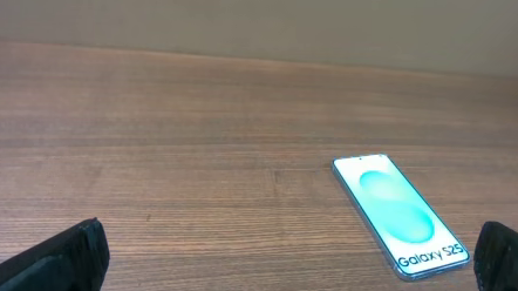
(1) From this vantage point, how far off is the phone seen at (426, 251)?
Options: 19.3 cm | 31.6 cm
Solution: 31.6 cm
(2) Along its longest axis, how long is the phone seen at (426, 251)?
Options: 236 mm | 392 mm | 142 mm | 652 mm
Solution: 142 mm
